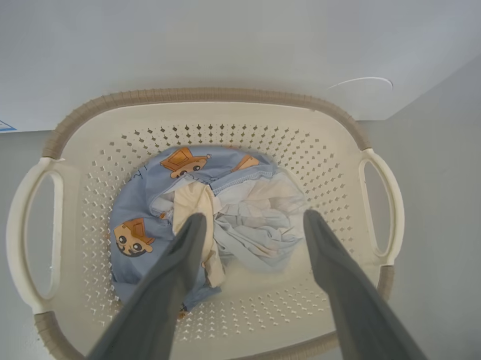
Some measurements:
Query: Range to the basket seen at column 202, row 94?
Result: 23.0 centimeters
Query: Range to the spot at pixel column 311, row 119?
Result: 25.0 centimeters
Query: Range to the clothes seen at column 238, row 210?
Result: 31.7 centimeters
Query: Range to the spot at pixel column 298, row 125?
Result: 26.5 centimeters
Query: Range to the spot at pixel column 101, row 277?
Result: 25.1 centimeters
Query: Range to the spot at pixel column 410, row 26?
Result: 18.7 centimeters
